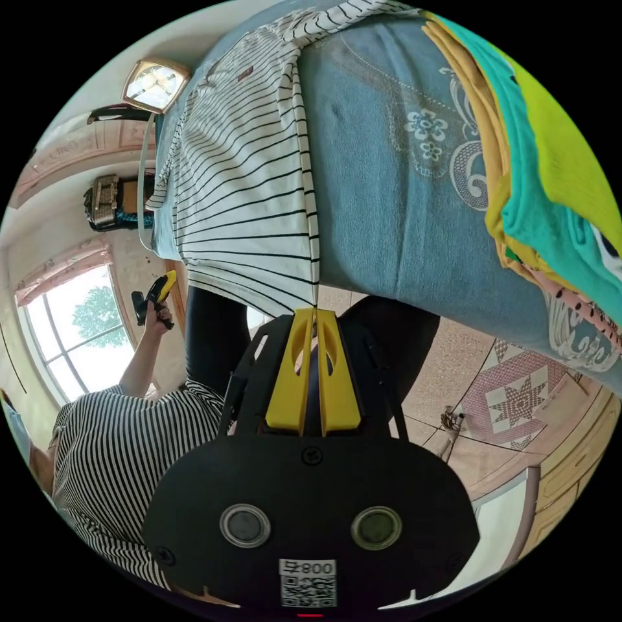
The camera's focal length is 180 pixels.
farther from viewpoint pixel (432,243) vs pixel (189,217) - pixel (189,217)
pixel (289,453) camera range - 4.5 centimeters
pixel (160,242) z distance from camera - 68.7 centimeters
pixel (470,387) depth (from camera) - 63.9 centimeters
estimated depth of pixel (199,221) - 35.4 centimeters
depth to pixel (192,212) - 37.1 centimeters
